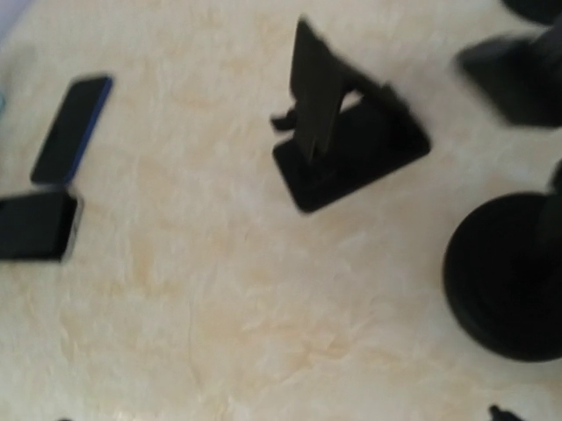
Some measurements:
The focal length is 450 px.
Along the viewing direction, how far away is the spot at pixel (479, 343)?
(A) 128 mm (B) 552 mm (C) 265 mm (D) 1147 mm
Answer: (C) 265 mm
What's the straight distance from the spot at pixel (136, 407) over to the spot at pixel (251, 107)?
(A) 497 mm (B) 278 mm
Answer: (B) 278 mm
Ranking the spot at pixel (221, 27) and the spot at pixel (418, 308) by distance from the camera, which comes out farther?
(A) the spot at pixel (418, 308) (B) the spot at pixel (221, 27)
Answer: (B) the spot at pixel (221, 27)
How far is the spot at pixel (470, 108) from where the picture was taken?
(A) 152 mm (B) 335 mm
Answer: (B) 335 mm
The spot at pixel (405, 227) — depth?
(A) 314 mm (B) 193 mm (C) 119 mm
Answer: (A) 314 mm
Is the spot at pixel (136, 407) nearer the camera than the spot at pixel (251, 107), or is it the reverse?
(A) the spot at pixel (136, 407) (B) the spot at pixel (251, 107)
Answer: (A) the spot at pixel (136, 407)
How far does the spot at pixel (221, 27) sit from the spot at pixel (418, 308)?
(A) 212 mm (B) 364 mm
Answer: (B) 364 mm
